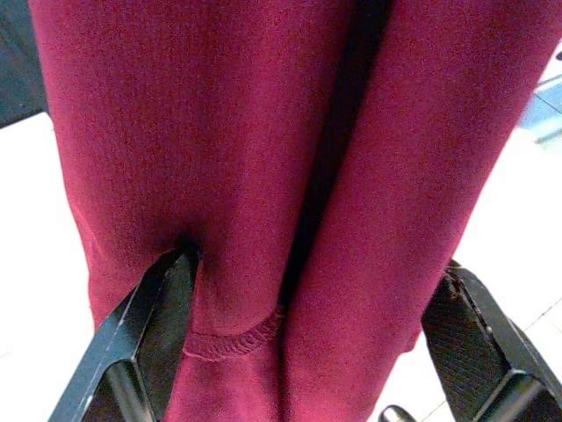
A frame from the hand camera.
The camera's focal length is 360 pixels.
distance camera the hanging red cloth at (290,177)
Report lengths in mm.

84mm.

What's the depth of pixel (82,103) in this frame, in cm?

7.0cm.

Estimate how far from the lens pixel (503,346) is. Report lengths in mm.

67mm.

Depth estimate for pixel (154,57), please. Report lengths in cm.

6.6cm.

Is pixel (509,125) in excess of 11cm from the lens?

No.

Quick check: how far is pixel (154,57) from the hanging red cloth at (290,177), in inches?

1.5in.

